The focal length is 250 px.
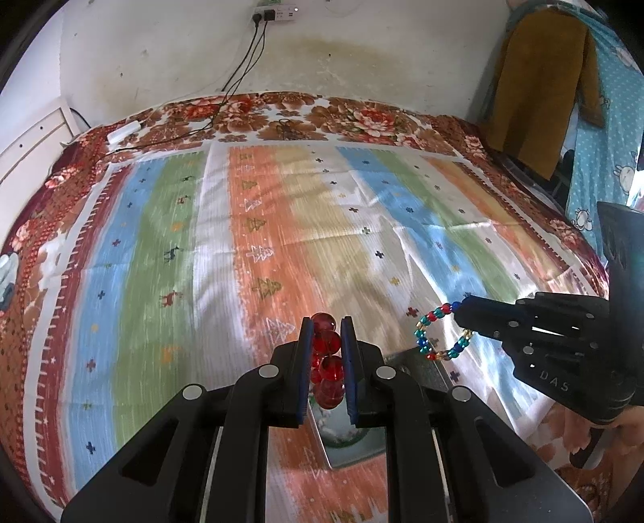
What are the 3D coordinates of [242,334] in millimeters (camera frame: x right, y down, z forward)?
(-100, 83, 278)

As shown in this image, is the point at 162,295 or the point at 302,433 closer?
the point at 302,433

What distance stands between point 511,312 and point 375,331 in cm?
19.9

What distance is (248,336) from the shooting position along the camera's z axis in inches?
10.96

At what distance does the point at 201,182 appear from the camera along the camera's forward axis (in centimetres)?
47.2

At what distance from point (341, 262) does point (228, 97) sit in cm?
85.6

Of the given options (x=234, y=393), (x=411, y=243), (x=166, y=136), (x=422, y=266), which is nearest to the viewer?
(x=234, y=393)

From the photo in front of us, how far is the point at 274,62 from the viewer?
0.706 meters

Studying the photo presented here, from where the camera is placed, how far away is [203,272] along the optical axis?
327 mm

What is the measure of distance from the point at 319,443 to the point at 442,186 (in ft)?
2.325

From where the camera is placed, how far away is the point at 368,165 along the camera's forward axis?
2.097 ft

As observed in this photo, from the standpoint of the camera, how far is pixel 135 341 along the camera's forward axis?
0.768 ft

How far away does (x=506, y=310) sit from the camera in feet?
0.446

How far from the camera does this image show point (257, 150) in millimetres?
599

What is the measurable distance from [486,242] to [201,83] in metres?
1.104

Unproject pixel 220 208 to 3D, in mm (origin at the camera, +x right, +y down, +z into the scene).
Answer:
(-199, -107, 429)

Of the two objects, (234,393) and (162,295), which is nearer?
(234,393)
